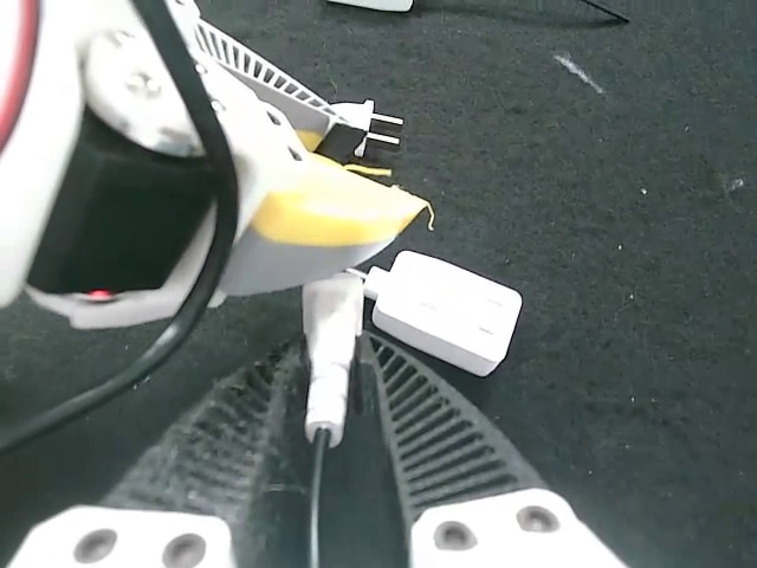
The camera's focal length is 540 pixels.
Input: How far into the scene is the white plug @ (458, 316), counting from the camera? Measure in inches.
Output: 7.5in
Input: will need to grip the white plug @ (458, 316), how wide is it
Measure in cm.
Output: 3.3cm
